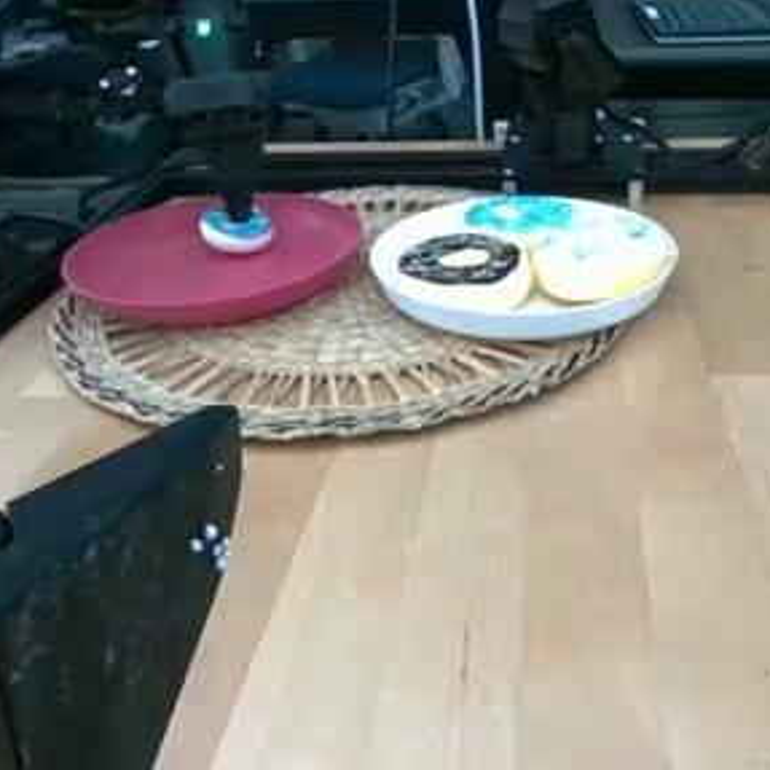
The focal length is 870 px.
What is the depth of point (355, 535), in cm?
35.9
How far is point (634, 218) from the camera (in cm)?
56.3
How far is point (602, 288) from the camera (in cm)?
50.0
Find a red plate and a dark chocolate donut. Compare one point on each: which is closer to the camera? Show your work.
Red plate: at (140, 269), depth: about 58.8 cm
Dark chocolate donut: at (422, 264), depth: about 52.7 cm
Compare the depths: 52.7 < 58.8
Closer to the camera: dark chocolate donut
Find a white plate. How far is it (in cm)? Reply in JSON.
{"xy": [540, 323], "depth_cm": 48.0}
